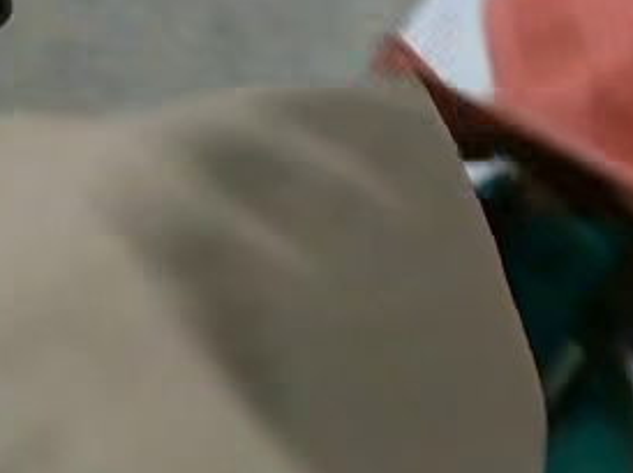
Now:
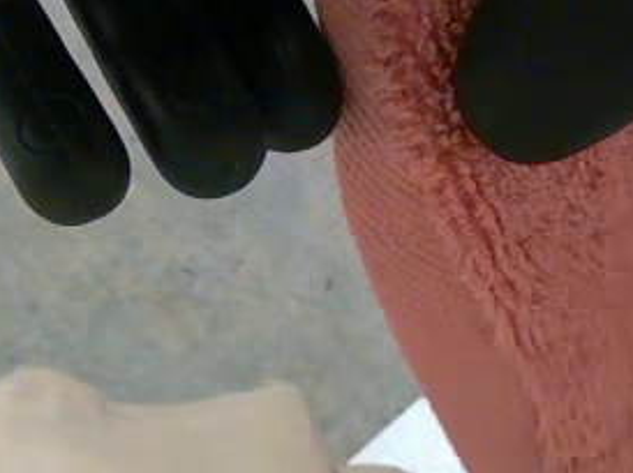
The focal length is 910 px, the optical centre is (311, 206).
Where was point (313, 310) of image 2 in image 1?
[208, 61]
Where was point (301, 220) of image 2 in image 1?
out of view
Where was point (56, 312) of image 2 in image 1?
out of view
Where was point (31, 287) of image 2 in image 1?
out of view
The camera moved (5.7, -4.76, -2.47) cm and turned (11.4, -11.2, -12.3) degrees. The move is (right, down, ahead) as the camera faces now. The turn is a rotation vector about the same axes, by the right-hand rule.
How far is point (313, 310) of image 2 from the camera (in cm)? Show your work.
In image 1: (208, 61)
Lens distortion: small
With the camera's turn undone = (208, 61) rotated by (-11.4, 11.2, 12.3) degrees = (399, 243)
Parallax in x = 399 − 313 = 86 px
Pixels from centre = 399 − 311 = 88 px
Depth = (focal length × move right − pixels from centre × move ahead) ÷ parallax = (910 × 5.7 − 88 × (-2.47)) ÷ 86 = (5187 − (-217.36)) ÷ 86 = 5404.36 ÷ 86 = 62.8 cm
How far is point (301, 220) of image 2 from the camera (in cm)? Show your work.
In image 1: out of view, so can't triangulate
Estimated depth ≈ 61.9 cm
